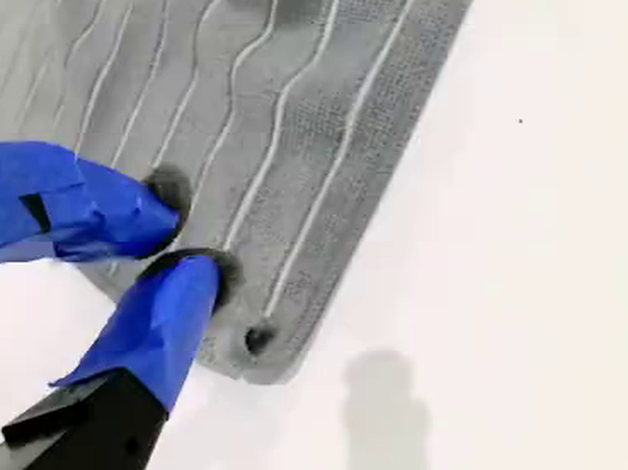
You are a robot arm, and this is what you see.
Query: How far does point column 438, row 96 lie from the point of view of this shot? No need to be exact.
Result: Roughly 21 cm.
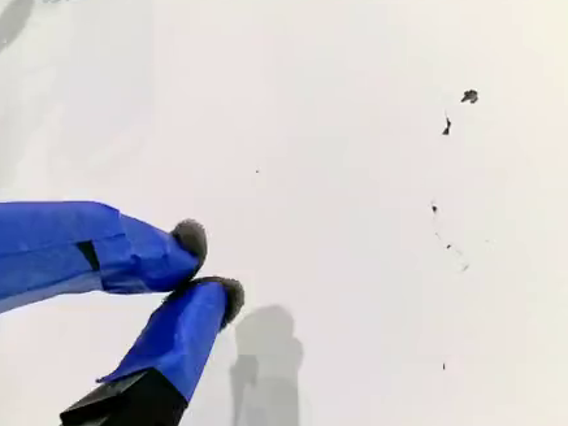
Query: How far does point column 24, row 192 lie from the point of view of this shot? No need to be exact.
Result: Roughly 29 cm.
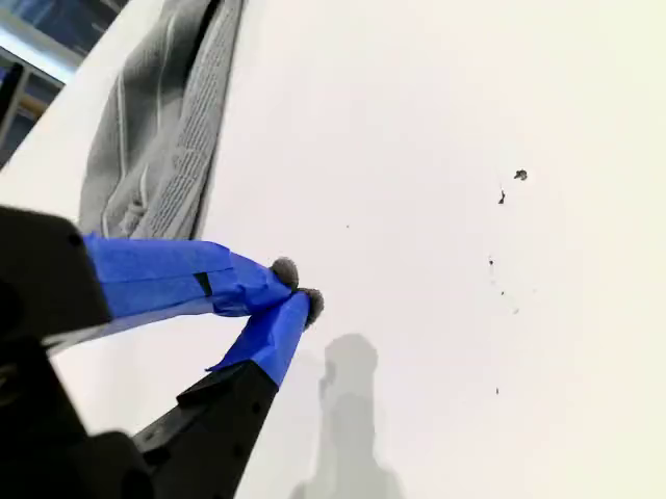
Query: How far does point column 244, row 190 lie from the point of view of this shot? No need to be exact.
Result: Roughly 25 cm.
